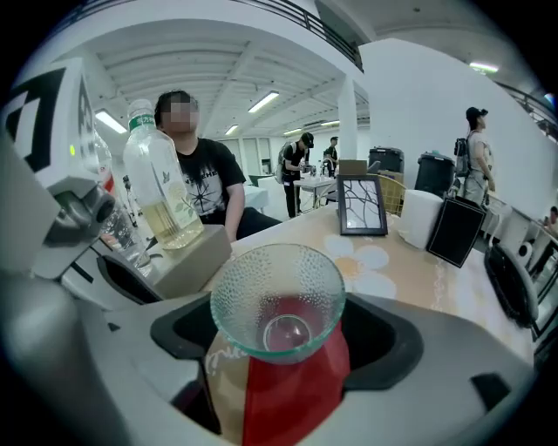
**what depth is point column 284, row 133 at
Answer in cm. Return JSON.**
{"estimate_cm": 451}

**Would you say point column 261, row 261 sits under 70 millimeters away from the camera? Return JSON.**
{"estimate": false}

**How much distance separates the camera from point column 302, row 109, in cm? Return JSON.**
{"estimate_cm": 296}

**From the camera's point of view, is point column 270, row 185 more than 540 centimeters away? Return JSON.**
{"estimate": false}

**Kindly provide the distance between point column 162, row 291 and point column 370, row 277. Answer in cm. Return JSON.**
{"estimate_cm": 28}

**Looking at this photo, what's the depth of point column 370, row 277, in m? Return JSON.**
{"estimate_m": 0.17}

